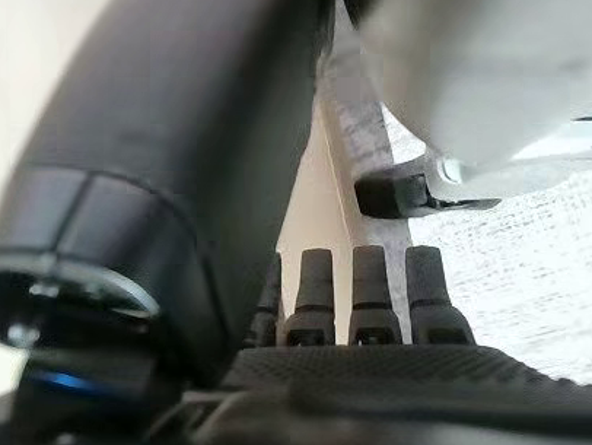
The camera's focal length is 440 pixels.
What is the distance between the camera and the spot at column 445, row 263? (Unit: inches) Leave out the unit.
22.5
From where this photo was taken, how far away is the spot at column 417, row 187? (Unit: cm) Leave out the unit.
55.3
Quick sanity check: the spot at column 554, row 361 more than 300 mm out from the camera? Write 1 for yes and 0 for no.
1
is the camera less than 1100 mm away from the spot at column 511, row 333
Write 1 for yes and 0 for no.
1
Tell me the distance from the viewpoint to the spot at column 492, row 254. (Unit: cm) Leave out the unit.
55.3
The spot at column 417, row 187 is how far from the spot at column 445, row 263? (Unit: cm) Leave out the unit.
10.8
